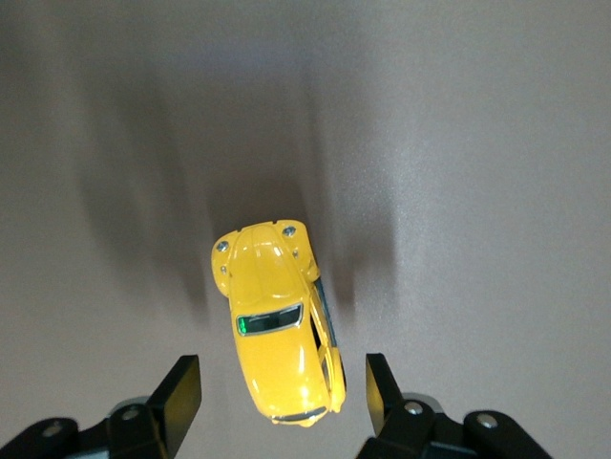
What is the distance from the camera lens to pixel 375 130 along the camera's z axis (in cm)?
16.6

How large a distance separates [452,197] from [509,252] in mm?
40

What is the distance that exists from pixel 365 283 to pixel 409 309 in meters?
0.026

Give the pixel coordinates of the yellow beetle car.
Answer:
(280, 320)

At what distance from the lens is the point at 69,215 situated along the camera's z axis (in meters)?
0.181

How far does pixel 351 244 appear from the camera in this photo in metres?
0.180

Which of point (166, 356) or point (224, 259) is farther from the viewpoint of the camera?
point (166, 356)

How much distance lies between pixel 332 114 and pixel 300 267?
0.070m

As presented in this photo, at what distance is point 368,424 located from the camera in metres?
0.204

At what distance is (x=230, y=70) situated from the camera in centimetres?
16.3

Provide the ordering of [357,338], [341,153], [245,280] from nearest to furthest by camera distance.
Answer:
1. [245,280]
2. [341,153]
3. [357,338]

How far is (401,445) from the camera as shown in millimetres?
88

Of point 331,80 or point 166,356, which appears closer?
point 331,80

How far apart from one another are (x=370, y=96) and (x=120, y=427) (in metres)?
0.153

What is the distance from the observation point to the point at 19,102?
169mm

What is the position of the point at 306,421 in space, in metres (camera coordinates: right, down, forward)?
(0.000, 0.082, 0.159)

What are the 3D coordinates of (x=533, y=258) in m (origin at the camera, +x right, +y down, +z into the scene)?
(0.109, 0.013, 0.177)

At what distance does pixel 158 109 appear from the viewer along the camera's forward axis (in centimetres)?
16.8
